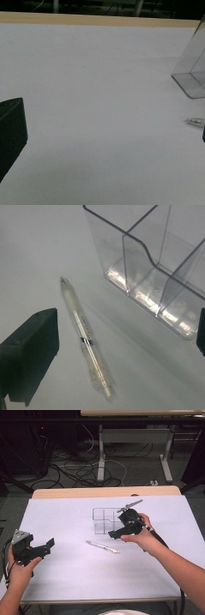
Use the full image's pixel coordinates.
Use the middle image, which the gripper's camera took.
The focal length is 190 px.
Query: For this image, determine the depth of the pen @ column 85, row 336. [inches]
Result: 8.1 in or so.
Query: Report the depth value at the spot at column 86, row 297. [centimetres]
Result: I'd say 22.3 cm.
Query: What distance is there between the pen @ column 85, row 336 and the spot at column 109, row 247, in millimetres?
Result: Just about 100 mm.
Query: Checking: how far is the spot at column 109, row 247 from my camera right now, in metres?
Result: 0.156 m from the camera.
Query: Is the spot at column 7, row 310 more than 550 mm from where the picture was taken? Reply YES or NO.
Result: NO
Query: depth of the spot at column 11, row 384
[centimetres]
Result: 6.7 cm.
